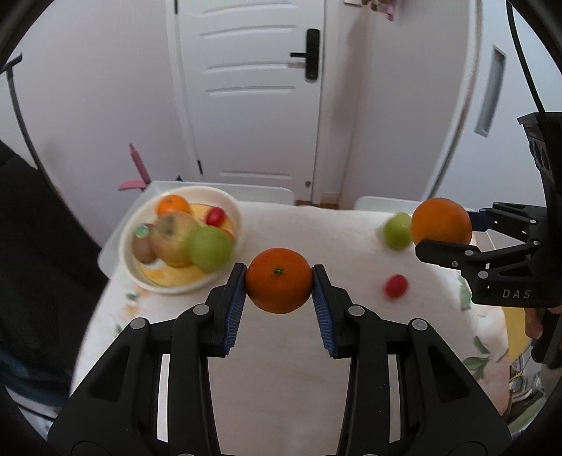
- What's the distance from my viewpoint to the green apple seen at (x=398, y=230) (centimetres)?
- Around 27.4 centimeters
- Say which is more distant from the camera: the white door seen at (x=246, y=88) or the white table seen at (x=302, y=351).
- The white door
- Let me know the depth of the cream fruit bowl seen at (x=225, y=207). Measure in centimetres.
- Around 33.6 centimeters
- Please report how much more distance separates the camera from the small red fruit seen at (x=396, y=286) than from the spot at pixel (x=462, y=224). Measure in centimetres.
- Around 9.8 centimeters
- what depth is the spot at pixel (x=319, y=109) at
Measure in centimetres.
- Around 102.4 centimeters
